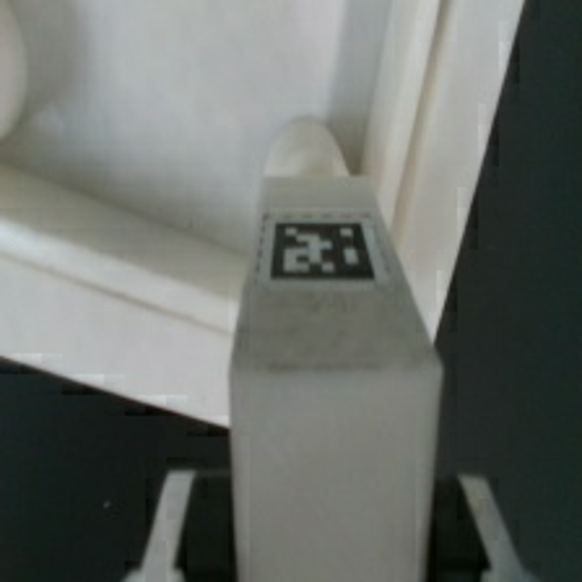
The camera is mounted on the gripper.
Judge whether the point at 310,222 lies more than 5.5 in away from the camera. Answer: no
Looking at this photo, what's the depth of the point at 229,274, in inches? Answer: Roughly 5.9 in.
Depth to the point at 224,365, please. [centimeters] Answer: Close to 14.5 cm.
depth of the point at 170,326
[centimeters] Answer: 14.0 cm from the camera.
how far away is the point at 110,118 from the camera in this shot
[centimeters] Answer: I'd estimate 14.9 cm.
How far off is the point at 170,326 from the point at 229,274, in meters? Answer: Somewhere around 0.024 m.
